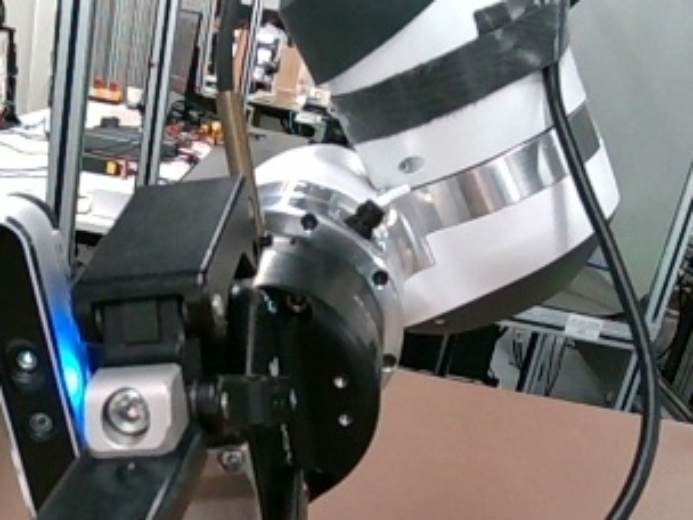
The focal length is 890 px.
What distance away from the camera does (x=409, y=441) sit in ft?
3.911

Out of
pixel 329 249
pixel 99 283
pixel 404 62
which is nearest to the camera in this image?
pixel 99 283

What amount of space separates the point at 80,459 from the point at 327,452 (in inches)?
4.98

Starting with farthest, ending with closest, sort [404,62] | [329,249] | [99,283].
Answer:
[404,62] → [329,249] → [99,283]

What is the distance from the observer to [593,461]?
1.270 metres

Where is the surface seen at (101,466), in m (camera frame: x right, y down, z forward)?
(-0.045, 0.038, 0.156)

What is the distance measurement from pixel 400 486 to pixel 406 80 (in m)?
0.802

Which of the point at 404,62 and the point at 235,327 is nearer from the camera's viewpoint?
the point at 235,327

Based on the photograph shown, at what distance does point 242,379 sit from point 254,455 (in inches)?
2.25

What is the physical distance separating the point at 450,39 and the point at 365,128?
0.143ft

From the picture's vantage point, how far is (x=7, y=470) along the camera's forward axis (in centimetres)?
87.7

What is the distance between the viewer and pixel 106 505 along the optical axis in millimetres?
143

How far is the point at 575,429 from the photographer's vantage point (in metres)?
1.383

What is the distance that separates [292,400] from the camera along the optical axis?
9.70 inches

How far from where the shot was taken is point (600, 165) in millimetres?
340

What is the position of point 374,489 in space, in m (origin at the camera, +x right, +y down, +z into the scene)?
(0.034, 0.273, 1.031)

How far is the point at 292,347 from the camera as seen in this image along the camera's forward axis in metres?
0.265

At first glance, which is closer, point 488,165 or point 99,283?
point 99,283

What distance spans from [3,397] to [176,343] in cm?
5.0

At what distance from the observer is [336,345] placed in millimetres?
266

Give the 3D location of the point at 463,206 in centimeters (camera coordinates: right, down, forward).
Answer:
(4.2, -1.9, 33.1)

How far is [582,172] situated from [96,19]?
3.972 ft
